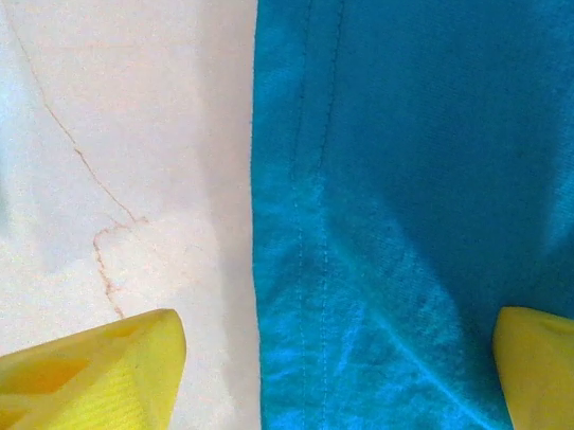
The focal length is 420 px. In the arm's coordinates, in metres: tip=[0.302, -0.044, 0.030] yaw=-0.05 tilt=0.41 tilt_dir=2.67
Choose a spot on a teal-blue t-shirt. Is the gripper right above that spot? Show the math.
Teal-blue t-shirt: pixel (461, 117)
Spot straight below the gripper: (352, 307)
Gap right in the image ≈ 0.023 m
Gap up in the image ≈ 0.047 m
Image right, in the arm's axes = (cos(yaw), sin(yaw)) = (cos(-0.05), sin(-0.05)) = (0.999, -0.050)
Image up, in the arm's axes = (-sin(yaw), cos(yaw)) = (0.050, 0.999)
Move = gap right × image right + gap up × image up = 0.023 × (0.999, -0.050) + 0.047 × (0.050, 0.999) = (0.025, 0.046) m
Goal = tip + move = (0.302, -0.044) + (0.025, 0.046) = (0.327, 0.002) m
Distance to move = √(0.025² + 0.046²) = 0.052 m
Lined up (within 0.02 m)? 0.052 ≥ 0.02, so no
